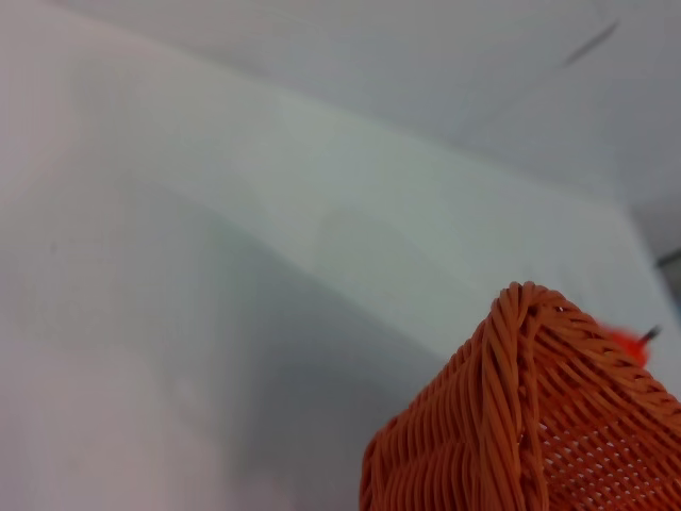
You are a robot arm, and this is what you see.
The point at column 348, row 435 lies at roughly 13.3 inches from the camera.
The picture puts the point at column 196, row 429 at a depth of 10.8 inches.
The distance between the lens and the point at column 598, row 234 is 31.4 inches.
